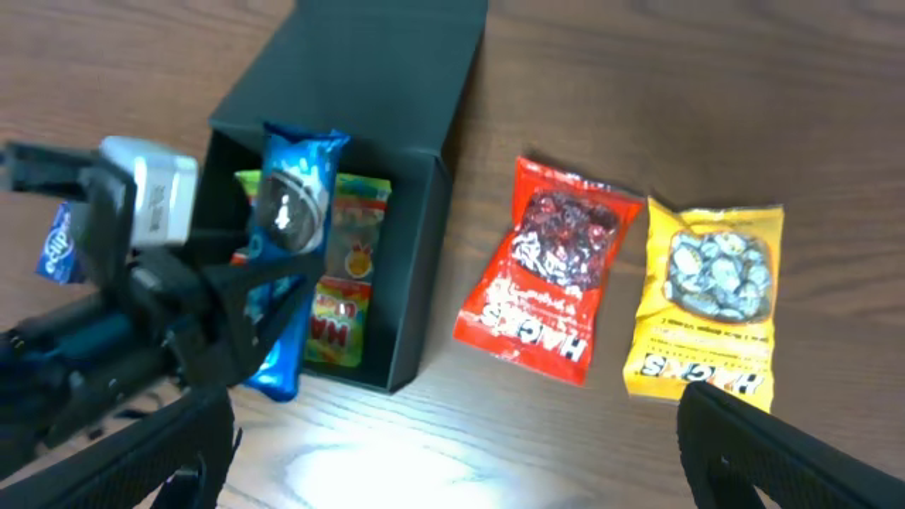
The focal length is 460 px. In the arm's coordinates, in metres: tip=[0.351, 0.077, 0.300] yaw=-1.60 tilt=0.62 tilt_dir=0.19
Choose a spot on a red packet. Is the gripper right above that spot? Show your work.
Red packet: pixel (529, 310)
Where the gripper would land: (502, 354)
Error right in the image ≈ 0.022 m
Error up in the image ≈ 0.036 m
Image right, in the arm's axes = (cos(yaw), sin(yaw)) = (cos(-1.60), sin(-1.60)) = (-0.029, -1.000)
Image up, in the arm's axes = (-sin(yaw), cos(yaw)) = (1.000, -0.029)
Move = error right · image right + error up · image up = 0.022 · (-0.029, -1.000) + 0.036 · (1.000, -0.029) = (0.035, -0.023) m
New position = tip + move = (0.351, 0.077) + (0.035, -0.023) = (0.386, 0.054) m
Distance to move = √(0.035² + (-0.023)²) = 0.042 m
Lined up (within 0.02 m)? 0.042 ≥ 0.02, so no
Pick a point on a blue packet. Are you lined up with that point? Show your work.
Blue packet: pixel (290, 224)
Where the gripper would land: (502, 354)
Error right in the image ≈ -0.117 m
Error up in the image ≈ 0.080 m
Image right, in the arm's axes = (cos(yaw), sin(yaw)) = (cos(-1.60), sin(-1.60)) = (-0.029, -1.000)
Image up, in the arm's axes = (-sin(yaw), cos(yaw)) = (1.000, -0.029)
Move = error right · image right + error up · image up = -0.117 · (-0.029, -1.000) + 0.080 · (1.000, -0.029) = (0.083, 0.115) m
New position = tip + move = (0.351, 0.077) + (0.083, 0.115) = (0.434, 0.192) m
Distance to move = √(0.083² + 0.115²) = 0.142 m
Lined up (within 0.02 m)? 0.142 ≥ 0.02, so no
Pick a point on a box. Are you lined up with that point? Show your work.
Box: pixel (359, 68)
Where the gripper would land: (502, 354)
Error right in the image ≈ -0.123 m
Error up in the image ≈ 0.249 m
Image right, in the arm's axes = (cos(yaw), sin(yaw)) = (cos(-1.60), sin(-1.60)) = (-0.029, -1.000)
Image up, in the arm's axes = (-sin(yaw), cos(yaw)) = (1.000, -0.029)
Move = error right · image right + error up · image up = -0.123 · (-0.029, -1.000) + 0.249 · (1.000, -0.029) = (0.253, 0.116) m
New position = tip + move = (0.351, 0.077) + (0.253, 0.116) = (0.604, 0.193) m
Distance to move = √(0.253² + 0.116²) = 0.278 m
Lined up (within 0.02 m)? 0.278 ≥ 0.02, so no
